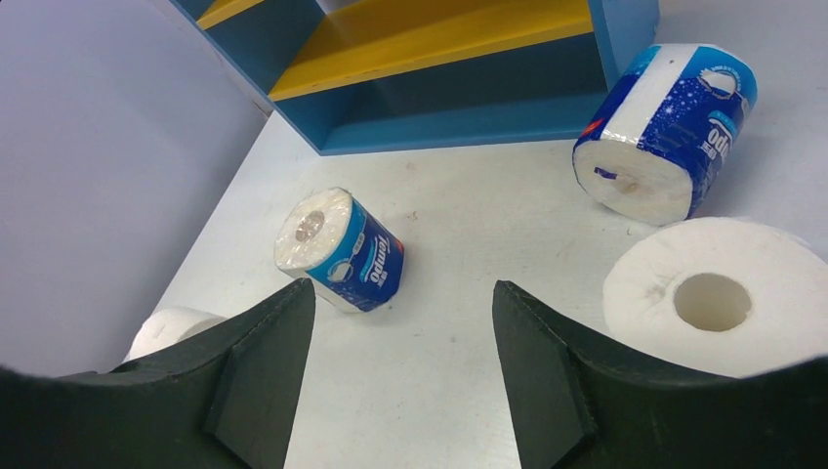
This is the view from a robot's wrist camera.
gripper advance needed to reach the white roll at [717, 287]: 4.7 cm
